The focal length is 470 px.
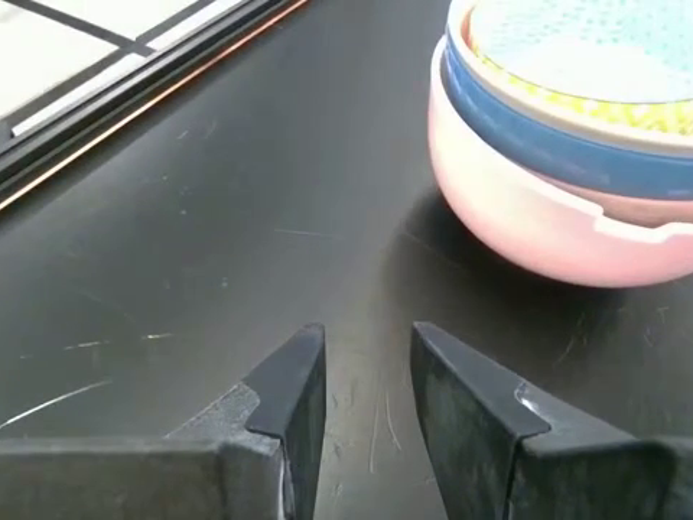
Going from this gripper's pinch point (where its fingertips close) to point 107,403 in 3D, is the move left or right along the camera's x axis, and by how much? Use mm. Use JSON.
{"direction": "left", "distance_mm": 118}

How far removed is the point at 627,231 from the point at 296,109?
0.867ft

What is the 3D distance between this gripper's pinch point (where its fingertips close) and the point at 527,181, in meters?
0.117

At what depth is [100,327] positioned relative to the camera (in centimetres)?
24.0

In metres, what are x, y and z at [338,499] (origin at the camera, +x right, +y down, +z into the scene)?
(-0.004, 0.101, 0.196)

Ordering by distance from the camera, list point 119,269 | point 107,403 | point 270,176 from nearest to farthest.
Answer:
point 107,403, point 119,269, point 270,176

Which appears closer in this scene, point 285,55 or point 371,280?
point 371,280

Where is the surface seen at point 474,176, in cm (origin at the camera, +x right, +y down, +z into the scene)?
(5.7, -3.7, 21.4)

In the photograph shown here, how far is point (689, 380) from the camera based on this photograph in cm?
25.5

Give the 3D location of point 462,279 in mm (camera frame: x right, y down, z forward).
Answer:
(69, 12, 284)

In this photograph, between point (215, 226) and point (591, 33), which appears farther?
point (215, 226)

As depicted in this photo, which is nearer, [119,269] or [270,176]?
[119,269]

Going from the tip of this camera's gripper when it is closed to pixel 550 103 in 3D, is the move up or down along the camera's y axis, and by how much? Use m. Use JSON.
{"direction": "up", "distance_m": 0.078}

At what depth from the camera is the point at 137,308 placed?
249mm

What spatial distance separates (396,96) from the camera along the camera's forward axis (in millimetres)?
400

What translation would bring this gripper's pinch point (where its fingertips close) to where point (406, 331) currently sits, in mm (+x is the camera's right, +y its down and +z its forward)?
(27, 19, 148)

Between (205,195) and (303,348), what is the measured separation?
240 millimetres

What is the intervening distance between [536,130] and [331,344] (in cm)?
14.0

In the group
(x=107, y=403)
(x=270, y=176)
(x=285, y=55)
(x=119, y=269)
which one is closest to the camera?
(x=107, y=403)

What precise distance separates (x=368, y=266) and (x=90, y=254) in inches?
6.49

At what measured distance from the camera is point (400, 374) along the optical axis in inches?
9.48

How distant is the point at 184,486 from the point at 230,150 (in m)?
0.323

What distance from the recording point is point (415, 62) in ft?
1.432

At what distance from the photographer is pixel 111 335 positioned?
0.238 metres

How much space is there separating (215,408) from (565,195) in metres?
0.165

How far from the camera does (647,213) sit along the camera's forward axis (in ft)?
0.607

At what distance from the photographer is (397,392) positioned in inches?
9.20
